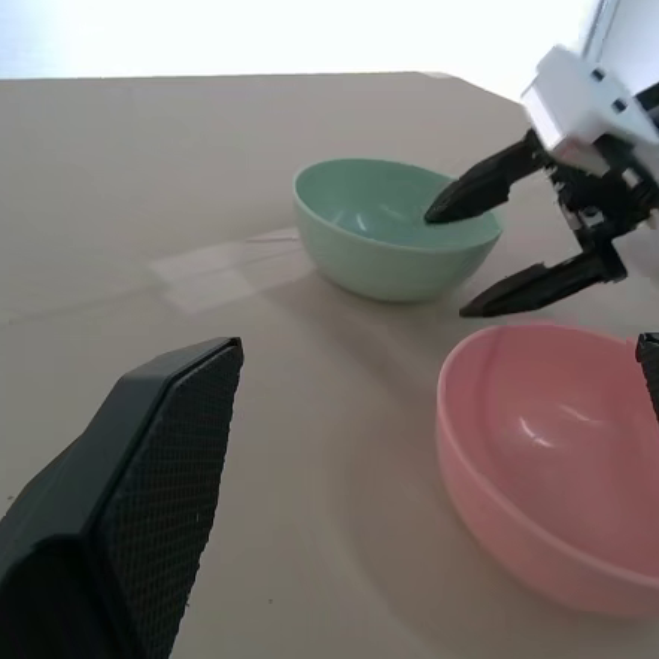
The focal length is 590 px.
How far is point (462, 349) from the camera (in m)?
0.250
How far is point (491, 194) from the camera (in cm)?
32.6
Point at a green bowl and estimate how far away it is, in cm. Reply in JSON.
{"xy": [397, 227], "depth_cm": 40.4}
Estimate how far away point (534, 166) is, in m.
0.309
